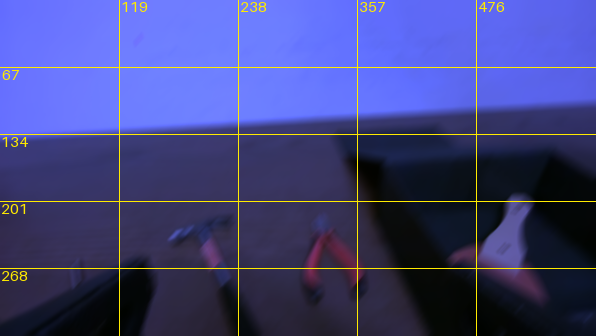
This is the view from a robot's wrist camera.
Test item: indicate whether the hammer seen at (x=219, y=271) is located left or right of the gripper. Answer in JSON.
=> {"result": "left"}
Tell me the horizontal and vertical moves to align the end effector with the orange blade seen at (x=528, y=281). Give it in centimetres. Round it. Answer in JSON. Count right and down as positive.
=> {"right_cm": 20, "down_cm": 13}
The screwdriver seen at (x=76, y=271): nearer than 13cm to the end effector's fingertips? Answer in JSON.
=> {"result": false}
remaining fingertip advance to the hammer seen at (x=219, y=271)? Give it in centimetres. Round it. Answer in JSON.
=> {"result_cm": 15}
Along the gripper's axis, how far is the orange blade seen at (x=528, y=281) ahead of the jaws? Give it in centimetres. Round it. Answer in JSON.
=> {"result_cm": 12}
